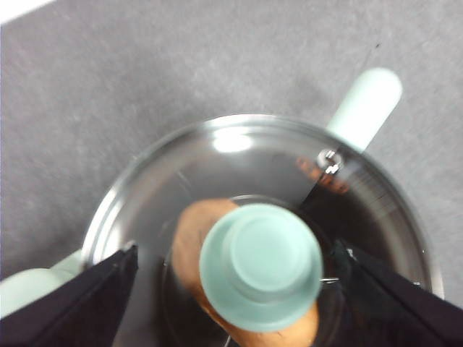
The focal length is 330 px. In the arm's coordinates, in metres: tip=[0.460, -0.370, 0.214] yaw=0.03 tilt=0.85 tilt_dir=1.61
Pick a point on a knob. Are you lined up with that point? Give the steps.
Knob: pixel (260, 264)
Where the gripper would land if lowered straight down: (239, 252)
Error right in the image ≈ 0.007 m
Error up in the image ≈ -0.006 m
Image right, in the arm's axes = (cos(yaw), sin(yaw)) = (cos(0.03), sin(0.03)) = (1.000, 0.030)
Image up, in the arm's axes = (-sin(yaw), cos(yaw)) = (-0.030, 1.000)
Move = error right * image right + error up * image up = 0.007 * (1.000, 0.030) + (-0.006) * (-0.030, 1.000) = (0.007, -0.006) m
Goal = tip + move = (0.460, -0.370) + (0.007, -0.006) = (0.467, -0.376) m
Length of the move = sqrt(0.007^2 + (-0.006)^2) = 0.009 m
Lined up (within 0.02 m)? 0.009 < 0.02, so yes
